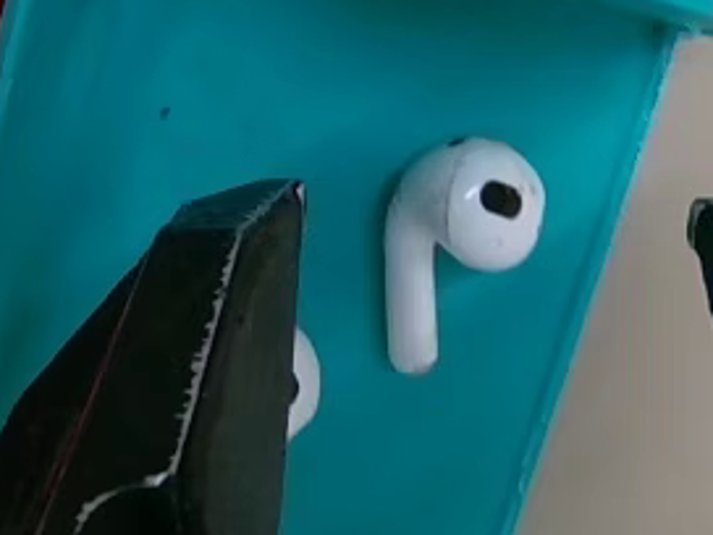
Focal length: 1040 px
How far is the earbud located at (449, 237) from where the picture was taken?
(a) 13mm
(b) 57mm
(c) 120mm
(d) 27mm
c
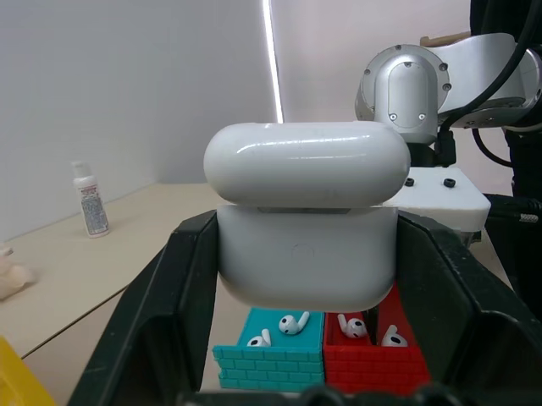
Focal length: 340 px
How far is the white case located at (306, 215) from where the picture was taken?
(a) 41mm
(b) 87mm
b
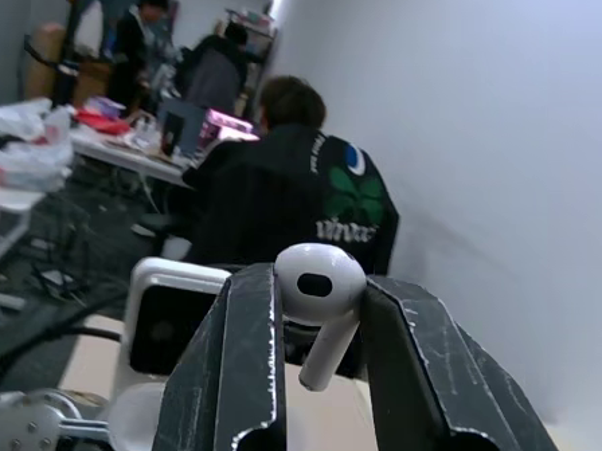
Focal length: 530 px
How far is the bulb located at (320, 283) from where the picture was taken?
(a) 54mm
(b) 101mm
b
